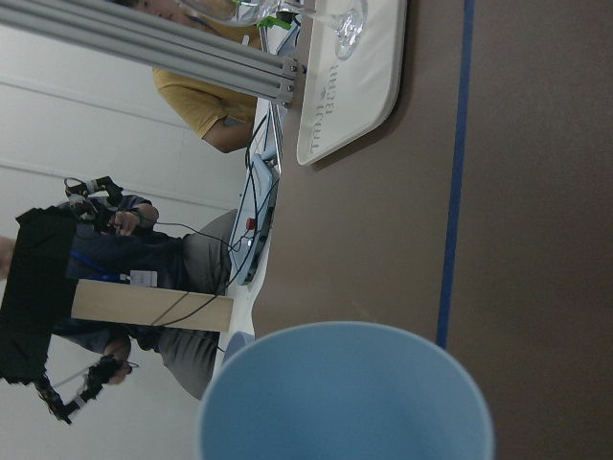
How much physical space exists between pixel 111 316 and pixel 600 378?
1136 mm

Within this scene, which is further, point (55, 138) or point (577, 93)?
point (55, 138)

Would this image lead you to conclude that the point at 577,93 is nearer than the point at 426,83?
Yes

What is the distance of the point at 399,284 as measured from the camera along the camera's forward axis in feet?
1.119

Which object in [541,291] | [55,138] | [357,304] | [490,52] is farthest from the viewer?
[55,138]

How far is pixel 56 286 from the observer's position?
1.077m

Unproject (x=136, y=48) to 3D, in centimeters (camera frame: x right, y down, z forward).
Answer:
(-22.8, -24.6, 59.4)

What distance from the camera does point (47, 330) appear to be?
1.063 m

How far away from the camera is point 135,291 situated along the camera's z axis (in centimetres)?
115.4

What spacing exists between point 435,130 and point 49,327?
3.495ft

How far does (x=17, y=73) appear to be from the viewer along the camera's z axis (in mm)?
2190

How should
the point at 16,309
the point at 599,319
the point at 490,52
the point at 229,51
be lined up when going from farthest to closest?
1. the point at 16,309
2. the point at 229,51
3. the point at 490,52
4. the point at 599,319

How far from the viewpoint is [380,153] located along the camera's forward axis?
40.2cm

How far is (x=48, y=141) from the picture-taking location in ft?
7.322

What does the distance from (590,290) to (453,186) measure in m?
0.120

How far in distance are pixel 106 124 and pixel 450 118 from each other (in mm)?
2413

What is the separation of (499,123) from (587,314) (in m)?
0.127

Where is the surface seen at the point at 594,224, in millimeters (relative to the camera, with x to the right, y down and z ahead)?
(133, -4, 205)

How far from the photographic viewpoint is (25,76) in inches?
86.80

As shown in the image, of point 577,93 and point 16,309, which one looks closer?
point 577,93

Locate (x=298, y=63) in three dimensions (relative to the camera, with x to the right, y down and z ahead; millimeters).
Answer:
(-13, -255, 674)

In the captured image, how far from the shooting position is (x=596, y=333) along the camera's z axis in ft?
0.642

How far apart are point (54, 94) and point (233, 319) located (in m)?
1.787
